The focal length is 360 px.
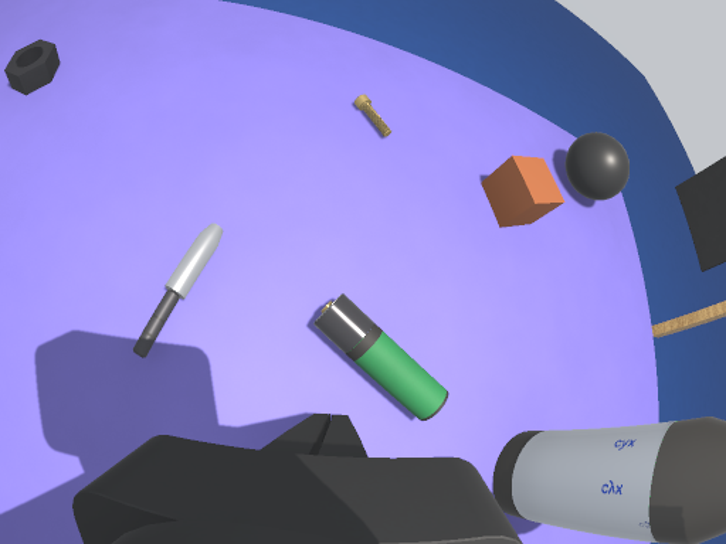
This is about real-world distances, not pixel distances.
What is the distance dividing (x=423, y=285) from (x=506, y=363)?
6.6cm

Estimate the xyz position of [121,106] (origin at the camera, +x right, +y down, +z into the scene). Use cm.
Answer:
(-13.4, -9.2, 15.6)

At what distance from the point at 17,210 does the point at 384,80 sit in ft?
0.792

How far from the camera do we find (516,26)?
2092mm

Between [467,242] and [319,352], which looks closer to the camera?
[319,352]

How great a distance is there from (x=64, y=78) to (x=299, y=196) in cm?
17.5

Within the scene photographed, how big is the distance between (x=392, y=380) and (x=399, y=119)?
0.164 metres

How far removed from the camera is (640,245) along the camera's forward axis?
1.621 meters

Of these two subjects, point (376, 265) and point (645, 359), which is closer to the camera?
point (376, 265)

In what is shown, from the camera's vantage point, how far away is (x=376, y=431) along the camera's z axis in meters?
0.150

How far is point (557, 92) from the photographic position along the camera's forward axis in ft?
6.109

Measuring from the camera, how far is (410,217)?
0.197 m

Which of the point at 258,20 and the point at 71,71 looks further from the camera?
the point at 258,20

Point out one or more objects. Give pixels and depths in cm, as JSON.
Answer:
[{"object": "ball", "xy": [597, 166], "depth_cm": 23.2}, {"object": "plug", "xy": [179, 285], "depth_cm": 13.2}, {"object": "battery", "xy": [382, 357], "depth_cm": 14.4}, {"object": "bolt", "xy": [372, 115], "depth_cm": 20.6}, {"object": "cube", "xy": [522, 191], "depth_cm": 19.8}, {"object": "bottle", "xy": [620, 480], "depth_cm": 9.5}]

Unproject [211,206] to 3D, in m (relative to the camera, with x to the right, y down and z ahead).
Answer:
(-0.071, -0.031, 0.159)

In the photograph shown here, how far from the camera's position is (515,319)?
0.200m

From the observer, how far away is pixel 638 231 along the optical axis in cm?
167.0

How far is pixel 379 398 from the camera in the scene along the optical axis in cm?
15.6
